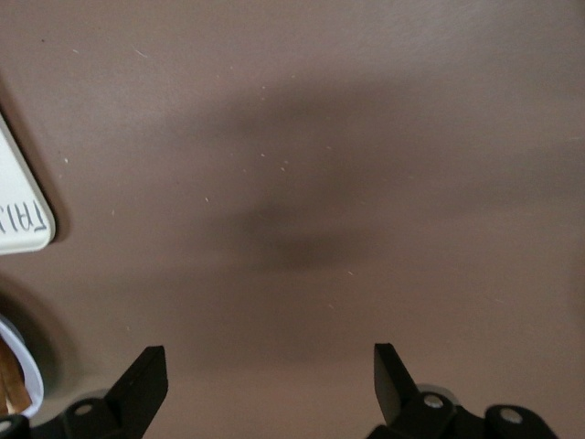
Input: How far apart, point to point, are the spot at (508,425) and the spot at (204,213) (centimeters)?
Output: Straight line: 26cm.
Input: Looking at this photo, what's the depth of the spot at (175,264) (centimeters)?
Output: I'd say 34cm.
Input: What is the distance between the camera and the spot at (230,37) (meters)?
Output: It's about 0.24m away.
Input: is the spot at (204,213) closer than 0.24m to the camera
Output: No.
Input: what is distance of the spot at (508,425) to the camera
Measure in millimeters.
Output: 91mm.
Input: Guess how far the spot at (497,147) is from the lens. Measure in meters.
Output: Roughly 0.24m.
